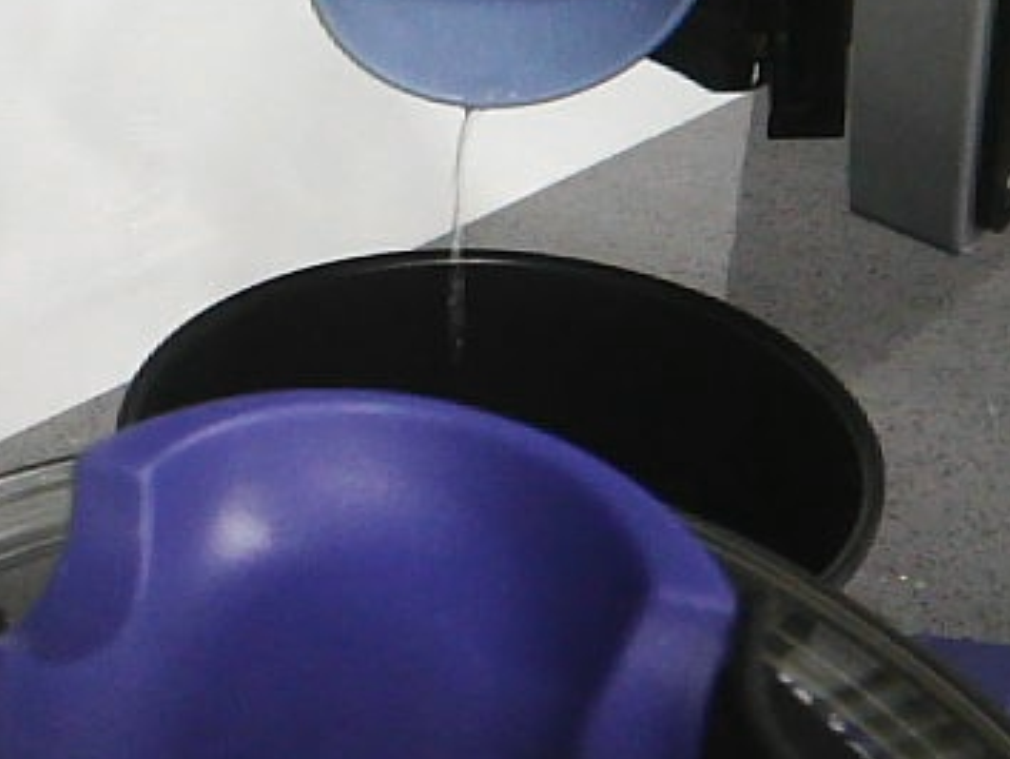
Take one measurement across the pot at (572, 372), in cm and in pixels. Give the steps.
True size ≈ 16.8 cm
Edges: (205, 309), (882, 460)
Apparent size = sqrt((882 - 205)^2 + (460 - 309)^2) = 694 px
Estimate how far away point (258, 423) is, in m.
0.118
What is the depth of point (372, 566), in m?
0.115
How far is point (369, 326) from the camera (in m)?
0.401
